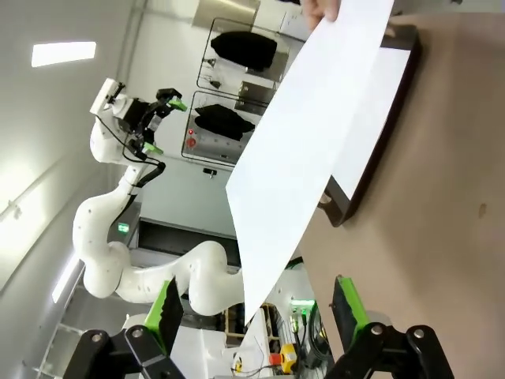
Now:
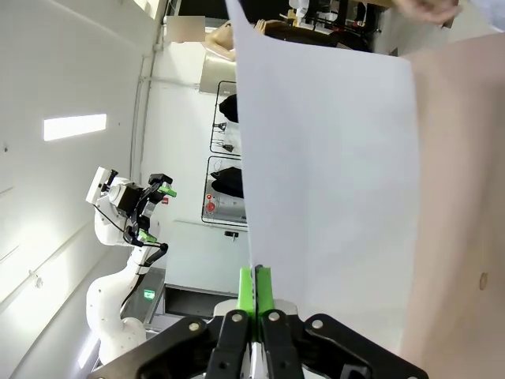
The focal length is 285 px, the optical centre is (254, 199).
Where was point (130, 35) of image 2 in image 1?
out of view
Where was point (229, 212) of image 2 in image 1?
[209, 149]
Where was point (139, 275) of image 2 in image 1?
[130, 195]
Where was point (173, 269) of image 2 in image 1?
[149, 203]
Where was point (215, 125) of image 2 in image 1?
[204, 61]
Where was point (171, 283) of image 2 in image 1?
[147, 217]
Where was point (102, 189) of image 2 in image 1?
[108, 100]
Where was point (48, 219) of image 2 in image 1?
[30, 147]
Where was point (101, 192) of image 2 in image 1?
[106, 104]
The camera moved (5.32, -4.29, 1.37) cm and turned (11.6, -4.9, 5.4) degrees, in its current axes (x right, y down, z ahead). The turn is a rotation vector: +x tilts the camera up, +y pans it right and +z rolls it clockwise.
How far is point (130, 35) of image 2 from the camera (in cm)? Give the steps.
In image 1: out of view, so can't triangulate
Depth by eye ~ 303.1 cm
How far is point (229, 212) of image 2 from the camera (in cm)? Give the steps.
In image 1: (209, 149)
Lens distortion: small
With the camera's turn undone = (209, 149) rotated by (-11.6, 4.9, -5.4) degrees = (232, 211)
Parallax in x = 232 - 229 = 3 px, too small to triangulate
Depth by eye ~ 460.2 cm
